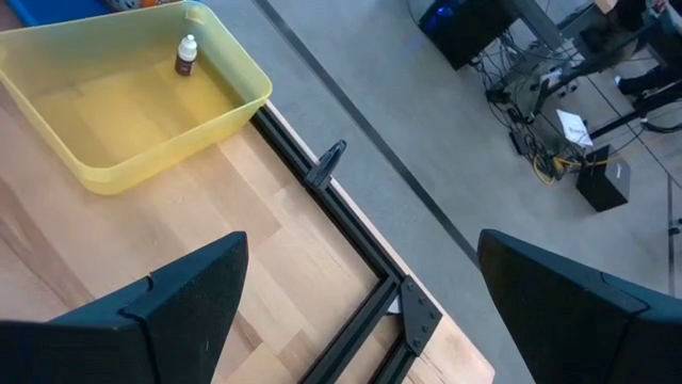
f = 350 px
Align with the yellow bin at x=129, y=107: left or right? left
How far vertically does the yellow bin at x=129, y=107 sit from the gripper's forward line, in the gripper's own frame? up 1.4 centimetres
